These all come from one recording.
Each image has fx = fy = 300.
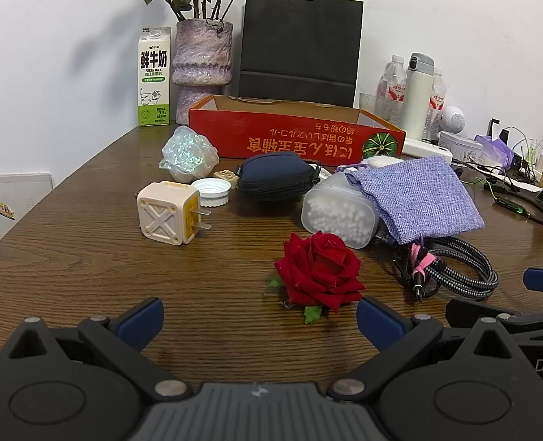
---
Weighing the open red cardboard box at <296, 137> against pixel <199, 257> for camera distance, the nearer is pixel <199, 257>.
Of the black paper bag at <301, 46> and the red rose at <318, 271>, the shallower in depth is the red rose.
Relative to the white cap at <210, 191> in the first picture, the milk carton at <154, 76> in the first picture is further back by 0.286 metres.
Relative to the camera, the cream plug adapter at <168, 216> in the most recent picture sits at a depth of 0.225 metres.
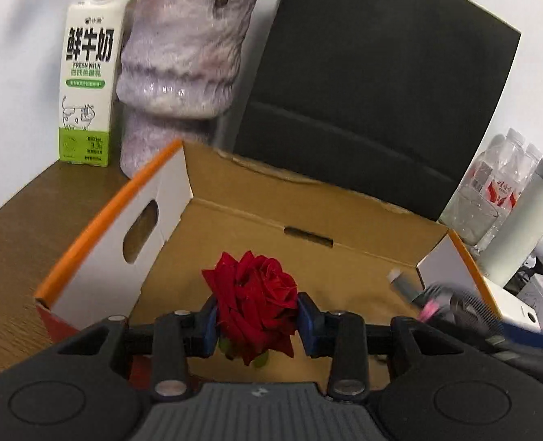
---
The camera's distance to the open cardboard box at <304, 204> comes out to 0.325 metres.
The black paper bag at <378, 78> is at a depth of 0.266 metres.
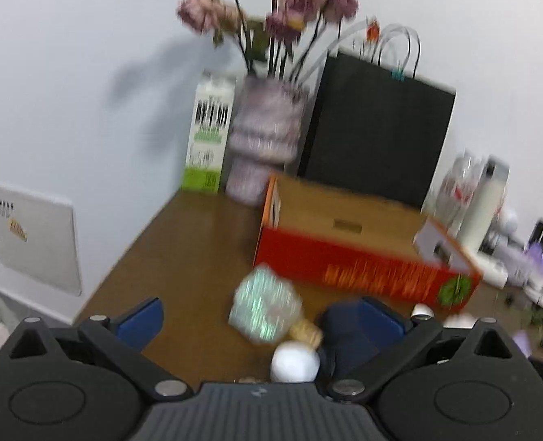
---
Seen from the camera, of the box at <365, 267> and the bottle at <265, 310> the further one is the box.
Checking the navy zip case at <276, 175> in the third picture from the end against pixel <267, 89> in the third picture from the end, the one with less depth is the navy zip case at <276, 175> in the third picture from the end.
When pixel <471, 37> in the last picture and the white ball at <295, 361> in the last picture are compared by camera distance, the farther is pixel <471, 37> in the last picture.
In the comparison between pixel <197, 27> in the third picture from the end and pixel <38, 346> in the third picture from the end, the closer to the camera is pixel <38, 346> in the third picture from the end.
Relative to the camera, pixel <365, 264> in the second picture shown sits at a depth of 0.335 metres.
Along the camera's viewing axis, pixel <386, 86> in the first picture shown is 0.691 metres out.
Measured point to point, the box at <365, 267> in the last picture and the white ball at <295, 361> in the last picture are 0.162 metres apart.
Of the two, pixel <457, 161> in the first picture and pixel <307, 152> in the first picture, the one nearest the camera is pixel <307, 152> in the first picture.
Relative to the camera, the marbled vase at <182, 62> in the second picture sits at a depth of 0.244 metres.
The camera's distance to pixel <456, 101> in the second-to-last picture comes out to 0.260 metres.
